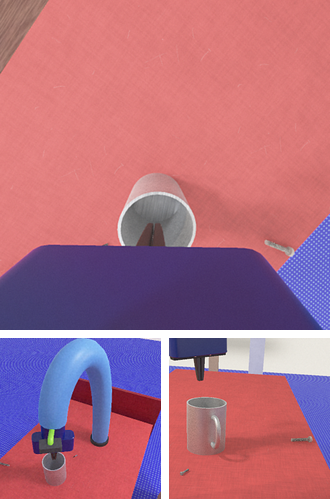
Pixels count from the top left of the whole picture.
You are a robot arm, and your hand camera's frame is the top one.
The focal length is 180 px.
Which object has the greater depth, point (155, 74) or the bolt seen at (286, 250)? Return JSON.
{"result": "bolt seen at (286, 250)"}
Camera-to-mug seen at (157, 212) range? (in cm) A rough figure will do. Return JSON.
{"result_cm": 30}
Check if point (12, 105) is closer to camera than point (314, 222). Return JSON.
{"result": true}
For the log: distance between the bolt seen at (286, 250) and point (155, 74)? (in cm) A rough figure will do. Return JSON.
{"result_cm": 36}
Camera distance of point (277, 82)? (in cm) A rough figure will do. Return JSON.
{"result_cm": 28}
